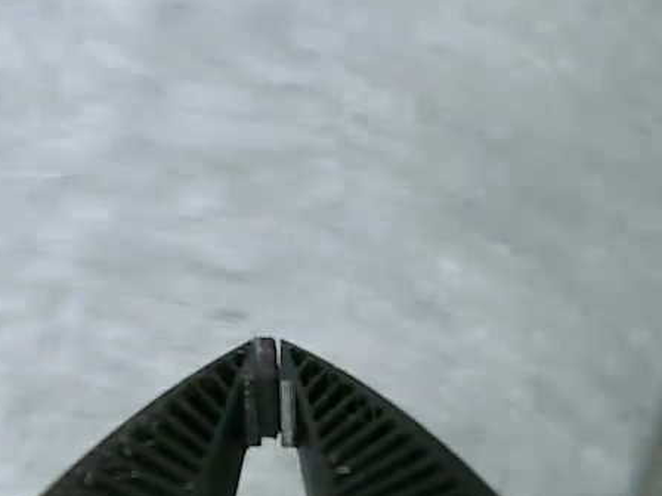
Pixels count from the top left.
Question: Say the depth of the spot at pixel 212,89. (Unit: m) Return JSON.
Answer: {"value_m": 0.214}

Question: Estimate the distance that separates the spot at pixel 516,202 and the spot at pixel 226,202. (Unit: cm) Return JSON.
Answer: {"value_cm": 9.8}

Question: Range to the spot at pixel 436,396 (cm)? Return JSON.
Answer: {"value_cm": 24.1}

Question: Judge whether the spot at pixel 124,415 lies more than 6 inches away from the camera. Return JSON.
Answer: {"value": true}

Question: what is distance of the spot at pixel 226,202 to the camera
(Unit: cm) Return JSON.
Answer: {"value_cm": 22.1}

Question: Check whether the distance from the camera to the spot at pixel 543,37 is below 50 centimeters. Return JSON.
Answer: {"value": true}

